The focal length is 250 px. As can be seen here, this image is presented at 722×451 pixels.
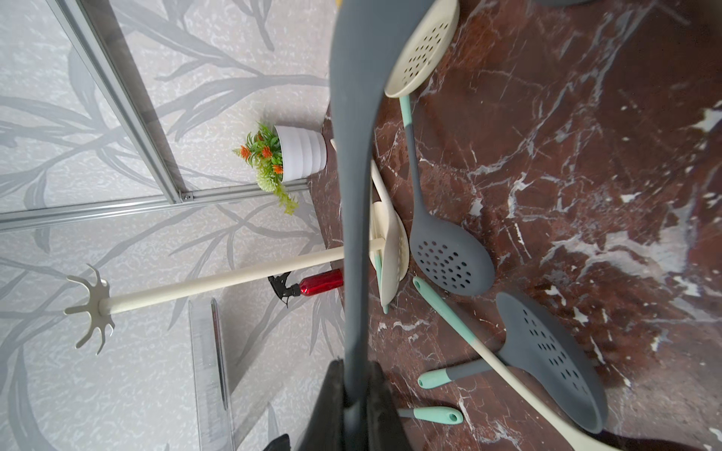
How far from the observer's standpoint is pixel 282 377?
70.7 centimetres

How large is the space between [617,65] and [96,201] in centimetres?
99.8

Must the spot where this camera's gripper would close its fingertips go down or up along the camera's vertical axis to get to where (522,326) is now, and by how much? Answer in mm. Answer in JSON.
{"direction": "down", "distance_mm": 39}

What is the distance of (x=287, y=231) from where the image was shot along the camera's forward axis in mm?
853

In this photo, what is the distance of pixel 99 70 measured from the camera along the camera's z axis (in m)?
0.378

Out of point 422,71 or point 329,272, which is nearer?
point 422,71

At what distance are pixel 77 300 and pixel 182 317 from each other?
0.234 meters

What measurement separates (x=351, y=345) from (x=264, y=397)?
76.2 cm

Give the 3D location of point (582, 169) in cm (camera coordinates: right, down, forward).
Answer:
(17.3, -4.1, 19.1)

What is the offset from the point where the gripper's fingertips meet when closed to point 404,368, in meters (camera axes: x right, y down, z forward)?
(0.098, 0.199, 0.387)

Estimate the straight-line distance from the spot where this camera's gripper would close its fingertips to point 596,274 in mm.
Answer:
212

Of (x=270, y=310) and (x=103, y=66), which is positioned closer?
(x=103, y=66)

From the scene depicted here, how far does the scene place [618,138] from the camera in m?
0.171

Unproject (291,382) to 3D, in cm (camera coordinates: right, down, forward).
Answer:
(-17.1, 40.5, 71.1)

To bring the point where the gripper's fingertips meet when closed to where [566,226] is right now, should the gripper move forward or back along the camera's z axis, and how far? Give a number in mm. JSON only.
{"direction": "forward", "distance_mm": 111}

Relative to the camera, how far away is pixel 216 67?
1.536 feet

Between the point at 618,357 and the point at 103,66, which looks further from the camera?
the point at 103,66

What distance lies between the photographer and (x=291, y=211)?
695 millimetres

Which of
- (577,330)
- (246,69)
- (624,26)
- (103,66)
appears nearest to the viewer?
(624,26)

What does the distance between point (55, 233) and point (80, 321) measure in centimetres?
22.7

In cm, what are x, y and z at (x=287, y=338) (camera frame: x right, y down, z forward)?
(-19.2, 30.5, 74.4)

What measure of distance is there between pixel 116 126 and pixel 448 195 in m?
0.642

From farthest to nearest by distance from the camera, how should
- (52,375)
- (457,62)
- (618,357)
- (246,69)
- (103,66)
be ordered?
(52,375)
(246,69)
(103,66)
(457,62)
(618,357)

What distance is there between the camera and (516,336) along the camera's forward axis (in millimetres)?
254

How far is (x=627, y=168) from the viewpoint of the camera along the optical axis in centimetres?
16.9

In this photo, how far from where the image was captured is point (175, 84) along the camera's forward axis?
47.2 centimetres

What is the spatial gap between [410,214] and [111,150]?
65.2cm
